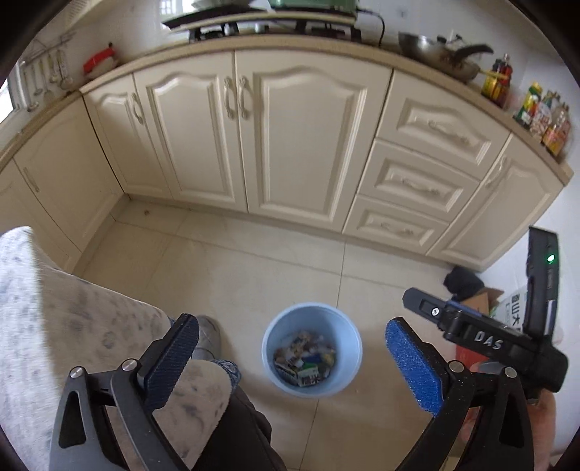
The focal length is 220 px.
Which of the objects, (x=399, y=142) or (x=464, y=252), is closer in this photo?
(x=399, y=142)

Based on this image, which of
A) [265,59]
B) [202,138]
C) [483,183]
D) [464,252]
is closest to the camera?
[265,59]

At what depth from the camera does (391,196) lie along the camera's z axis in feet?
2.23

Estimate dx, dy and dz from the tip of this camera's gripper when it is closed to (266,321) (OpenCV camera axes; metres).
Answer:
(-0.096, 0.201, 0.690)

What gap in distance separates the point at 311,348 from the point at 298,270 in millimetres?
328

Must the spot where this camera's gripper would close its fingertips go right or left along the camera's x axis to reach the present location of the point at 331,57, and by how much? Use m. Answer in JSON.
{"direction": "right", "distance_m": 0.085}

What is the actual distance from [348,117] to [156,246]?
3.080 feet

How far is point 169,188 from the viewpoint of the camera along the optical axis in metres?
0.90

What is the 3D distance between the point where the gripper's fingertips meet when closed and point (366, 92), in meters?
0.55

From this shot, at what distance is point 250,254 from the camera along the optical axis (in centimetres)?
95.9

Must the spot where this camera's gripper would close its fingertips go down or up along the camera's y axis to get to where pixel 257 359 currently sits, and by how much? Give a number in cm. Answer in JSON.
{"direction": "down", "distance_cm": 32.0}

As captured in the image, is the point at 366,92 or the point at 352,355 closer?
the point at 366,92

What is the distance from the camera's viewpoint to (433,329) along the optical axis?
2.704 feet

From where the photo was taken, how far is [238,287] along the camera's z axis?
2.893ft

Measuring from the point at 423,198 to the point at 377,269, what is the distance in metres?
0.39

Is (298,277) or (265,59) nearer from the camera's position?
(265,59)

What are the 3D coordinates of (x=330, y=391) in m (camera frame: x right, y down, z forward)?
(0.101, 0.369, 0.559)

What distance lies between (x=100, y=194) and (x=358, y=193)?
1.19 m

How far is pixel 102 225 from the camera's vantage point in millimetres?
917

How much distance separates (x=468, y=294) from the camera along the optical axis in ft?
2.89

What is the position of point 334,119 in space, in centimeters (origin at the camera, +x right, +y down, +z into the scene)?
(10.5, -34.8, 52.3)

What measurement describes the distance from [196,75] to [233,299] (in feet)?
2.53

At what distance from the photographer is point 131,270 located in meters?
0.88

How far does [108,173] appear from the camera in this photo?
85.7 centimetres

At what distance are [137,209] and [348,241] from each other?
1.11 metres

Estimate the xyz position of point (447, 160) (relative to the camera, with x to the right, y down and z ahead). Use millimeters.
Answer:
(428, -264, 512)

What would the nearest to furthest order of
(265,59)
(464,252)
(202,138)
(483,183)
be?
(265,59) → (483,183) → (202,138) → (464,252)
